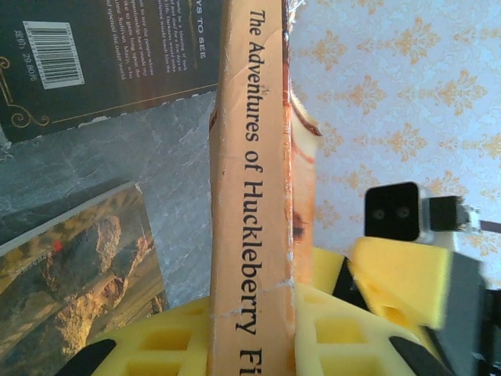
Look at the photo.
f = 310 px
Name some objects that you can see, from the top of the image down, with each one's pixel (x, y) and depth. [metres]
- black book: [69, 63]; 0.163 m
- brown book: [83, 274]; 0.184 m
- brown book: [252, 298]; 0.063 m

